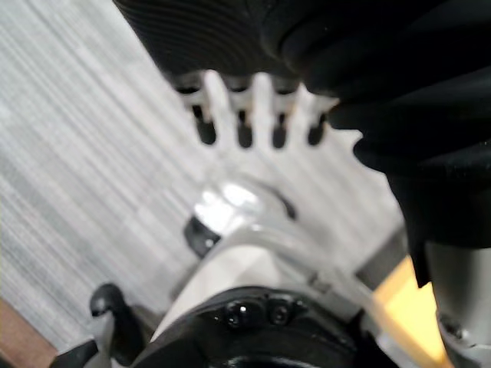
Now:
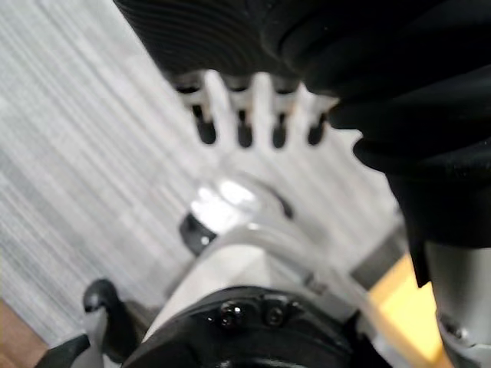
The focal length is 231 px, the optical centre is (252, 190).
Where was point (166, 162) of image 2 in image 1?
[168, 166]
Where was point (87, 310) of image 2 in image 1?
[94, 315]
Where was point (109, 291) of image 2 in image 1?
[115, 295]
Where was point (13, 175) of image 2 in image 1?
[19, 184]
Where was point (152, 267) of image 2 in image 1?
[157, 271]
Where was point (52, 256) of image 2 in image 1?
[59, 262]
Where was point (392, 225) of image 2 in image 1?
[396, 224]
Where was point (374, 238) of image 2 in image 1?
[378, 237]
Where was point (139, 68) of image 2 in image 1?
[139, 74]
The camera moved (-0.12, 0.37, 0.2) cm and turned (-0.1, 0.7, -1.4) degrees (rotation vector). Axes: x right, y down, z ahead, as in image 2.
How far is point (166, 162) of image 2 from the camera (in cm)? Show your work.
Match in image 1: (168, 166)
Lens distortion: small
Corrected for the turn = (168, 166) rotated by (0.1, -0.7, 1.4) degrees = (165, 163)
Disparity in x = 165 − 166 = -1 px, too small to triangulate
Depth by eye ≈ 54.4 cm
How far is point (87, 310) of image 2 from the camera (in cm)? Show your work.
Match in image 1: (94, 315)
Lens distortion: small
Corrected for the turn = (94, 315) rotated by (0.1, -0.7, 1.4) degrees = (87, 312)
Disparity in y = 312 − 310 = 2 px, too small to triangulate
Depth by eye ≈ 50.2 cm
